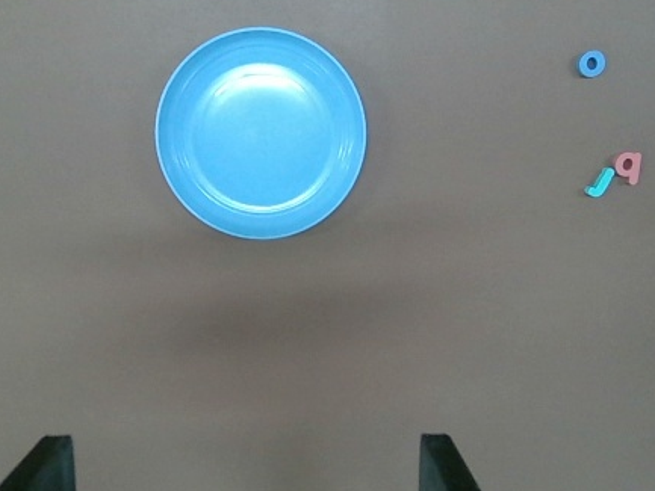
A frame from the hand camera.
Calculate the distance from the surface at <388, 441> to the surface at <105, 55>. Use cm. Approximately 50 centimeters
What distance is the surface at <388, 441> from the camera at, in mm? Approximately 662 millimeters
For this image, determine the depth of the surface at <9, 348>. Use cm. Approximately 60 centimeters
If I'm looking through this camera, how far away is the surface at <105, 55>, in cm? Approximately 53 centimeters
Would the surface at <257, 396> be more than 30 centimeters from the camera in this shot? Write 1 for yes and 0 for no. 1
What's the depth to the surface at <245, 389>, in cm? Approximately 63 centimeters
